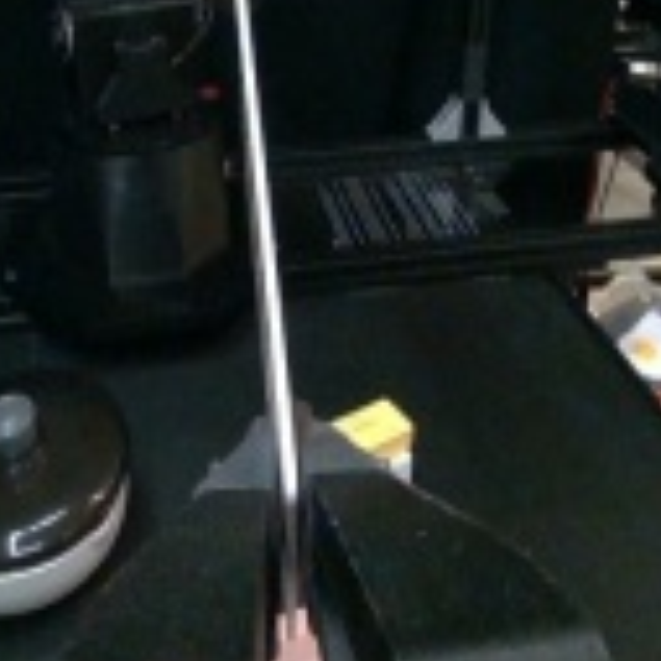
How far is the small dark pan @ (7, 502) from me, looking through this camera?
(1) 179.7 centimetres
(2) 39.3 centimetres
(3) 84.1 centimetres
2
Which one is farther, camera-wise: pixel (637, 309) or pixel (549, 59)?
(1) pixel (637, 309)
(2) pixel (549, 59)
1
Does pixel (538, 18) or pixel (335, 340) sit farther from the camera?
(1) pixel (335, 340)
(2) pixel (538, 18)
2
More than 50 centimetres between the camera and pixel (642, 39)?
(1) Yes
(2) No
1
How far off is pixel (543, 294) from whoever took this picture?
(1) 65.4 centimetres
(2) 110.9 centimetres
1
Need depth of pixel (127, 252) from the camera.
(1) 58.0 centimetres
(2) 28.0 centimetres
1
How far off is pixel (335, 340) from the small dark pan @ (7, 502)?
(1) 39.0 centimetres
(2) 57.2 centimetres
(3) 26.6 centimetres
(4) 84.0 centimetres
3
